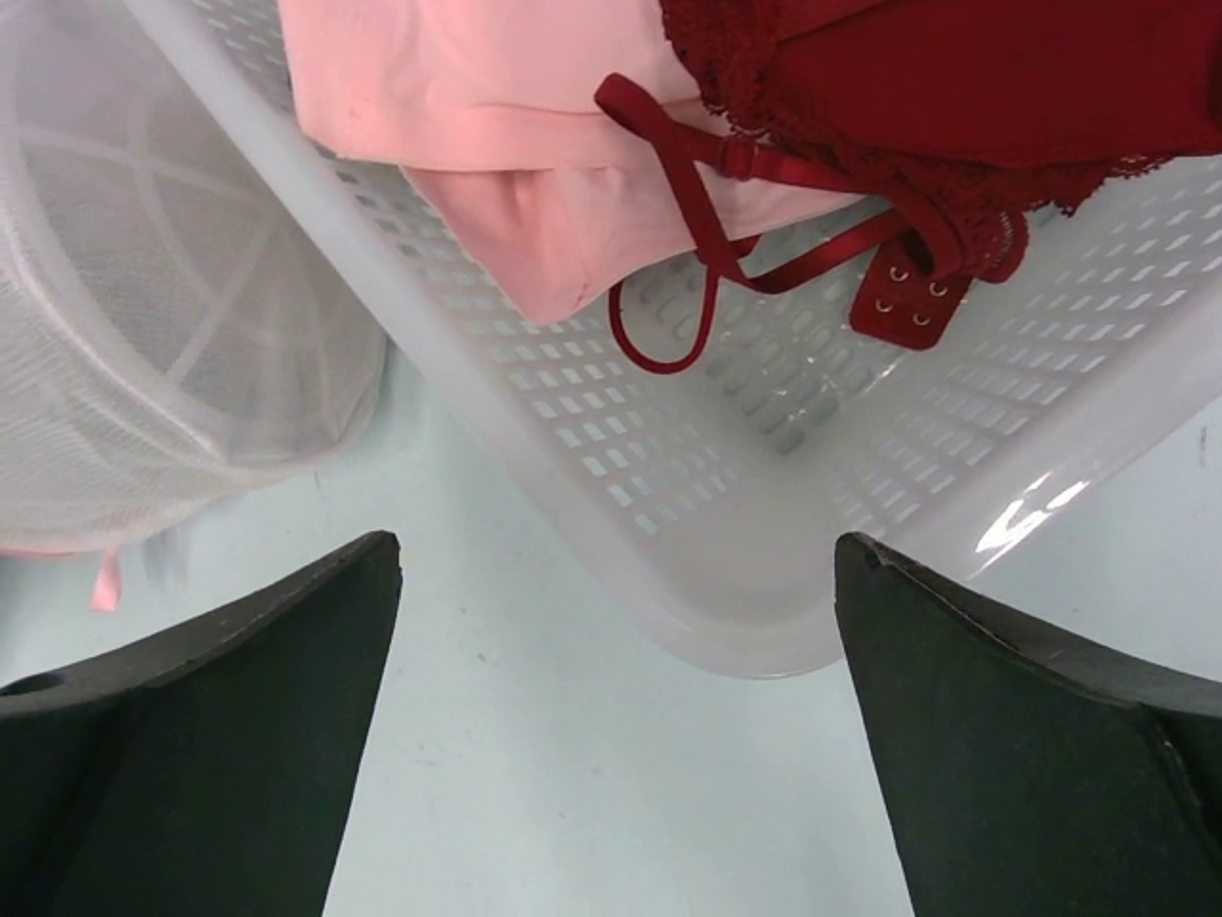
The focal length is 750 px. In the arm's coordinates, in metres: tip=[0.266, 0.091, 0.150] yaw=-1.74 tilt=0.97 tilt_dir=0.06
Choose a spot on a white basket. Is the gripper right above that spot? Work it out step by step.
White basket: at (707, 488)
Spot straight below the gripper: (673, 536)
Error right in the picture ≈ 0.000 m
Error up in the picture ≈ 0.013 m
Picture right, in the arm's axes = (cos(yaw), sin(yaw)) = (cos(-1.74), sin(-1.74)) = (-0.168, -0.986)
Picture up, in the arm's axes = (-sin(yaw), cos(yaw)) = (0.986, -0.168)
Move = error right × picture right + error up × picture up = 0.000 × (-0.168, -0.986) + 0.013 × (0.986, -0.168) = (0.013, -0.002) m
Goal = tip + move = (0.266, 0.091) + (0.013, -0.002) = (0.279, 0.089) m
Distance to move = √(0.013² + (-0.002)²) = 0.013 m
Lined up (within 0.02 m)? 0.013 < 0.02, so yes
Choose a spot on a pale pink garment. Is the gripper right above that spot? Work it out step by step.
Pale pink garment: at (468, 94)
Spot straight below the gripper: (673, 536)
Error right in the picture ≈ -0.061 m
Error up in the picture ≈ 0.130 m
Picture right, in the arm's axes = (cos(yaw), sin(yaw)) = (cos(-1.74), sin(-1.74)) = (-0.168, -0.986)
Picture up, in the arm's axes = (-sin(yaw), cos(yaw)) = (0.986, -0.168)
Move = error right × picture right + error up × picture up = -0.061 × (-0.168, -0.986) + 0.130 × (0.986, -0.168) = (0.138, 0.038) m
Goal = tip + move = (0.266, 0.091) + (0.138, 0.038) = (0.404, 0.129) m
Distance to move = √(0.138² + 0.038²) = 0.143 m
Lined up (within 0.02 m)? 0.143 ≥ 0.02, so no
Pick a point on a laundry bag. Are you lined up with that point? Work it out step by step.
Laundry bag: at (188, 354)
Spot straight below the gripper: (673, 536)
Error right in the picture ≈ -0.141 m
Error up in the picture ≈ 0.053 m
Picture right, in the arm's axes = (cos(yaw), sin(yaw)) = (cos(-1.74), sin(-1.74)) = (-0.168, -0.986)
Picture up, in the arm's axes = (-sin(yaw), cos(yaw)) = (0.986, -0.168)
Move = error right × picture right + error up × picture up = -0.141 × (-0.168, -0.986) + 0.053 × (0.986, -0.168) = (0.076, 0.130) m
Goal = tip + move = (0.266, 0.091) + (0.076, 0.130) = (0.342, 0.221) m
Distance to move = √(0.076² + 0.130²) = 0.151 m
Lined up (within 0.02 m)? 0.151 ≥ 0.02, so no
